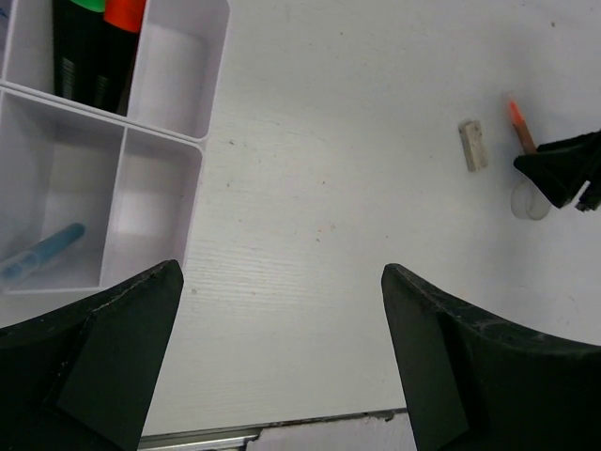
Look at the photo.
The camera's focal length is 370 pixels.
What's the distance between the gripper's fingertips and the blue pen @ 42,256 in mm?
around 149 millimeters
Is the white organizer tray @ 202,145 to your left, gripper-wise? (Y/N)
Y
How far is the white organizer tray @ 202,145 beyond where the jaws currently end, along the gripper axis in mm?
around 111 millimeters
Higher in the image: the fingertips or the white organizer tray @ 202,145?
the white organizer tray @ 202,145
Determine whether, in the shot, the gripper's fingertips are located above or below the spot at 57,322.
above
